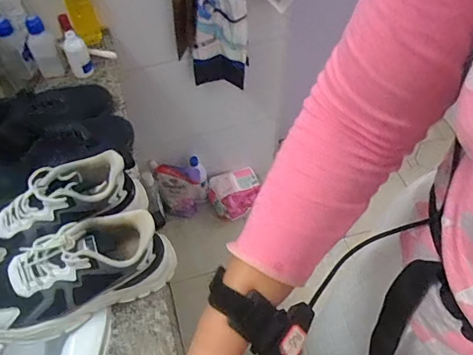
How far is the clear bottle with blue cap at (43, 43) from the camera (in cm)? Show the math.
Edges: (30, 16), (56, 78)
True span: about 13.7 cm
Span in the image = sqrt((56 - 30)^2 + (78 - 16)^2) = 67 px
Focal length: about 430 px
Depth = focal length * true span / span in the image = 430 * 13.7 / 67 = 87.9 cm
